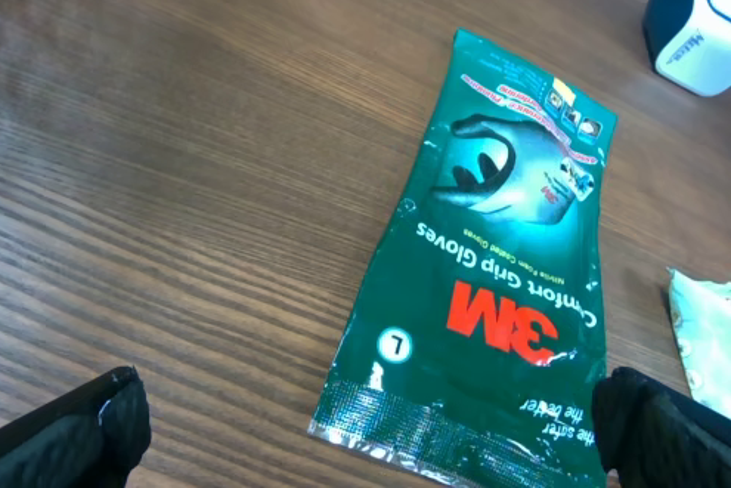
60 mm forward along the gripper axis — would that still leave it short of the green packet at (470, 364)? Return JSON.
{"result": true}
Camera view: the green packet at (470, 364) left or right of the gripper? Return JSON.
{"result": "right"}
